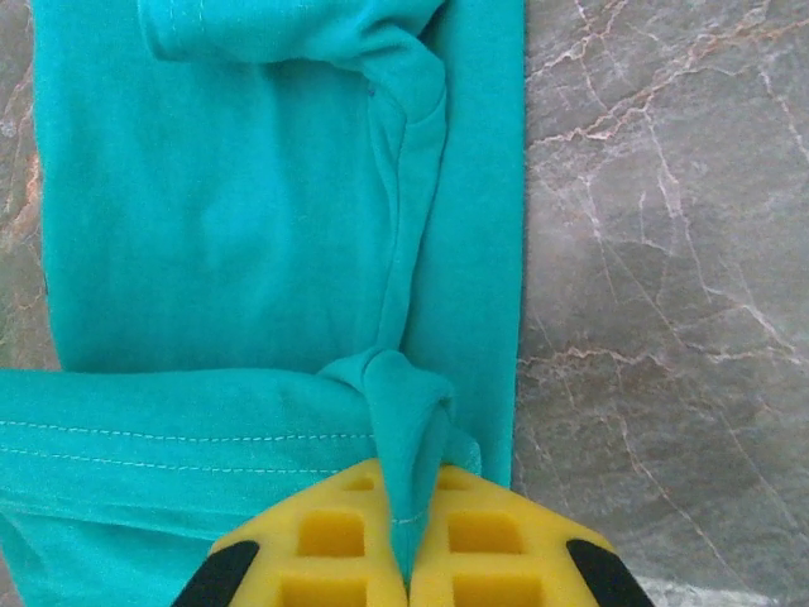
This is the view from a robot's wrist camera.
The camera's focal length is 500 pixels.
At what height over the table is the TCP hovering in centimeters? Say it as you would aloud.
four centimetres
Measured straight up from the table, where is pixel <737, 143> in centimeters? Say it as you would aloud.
zero centimetres
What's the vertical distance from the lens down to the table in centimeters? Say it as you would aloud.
twelve centimetres
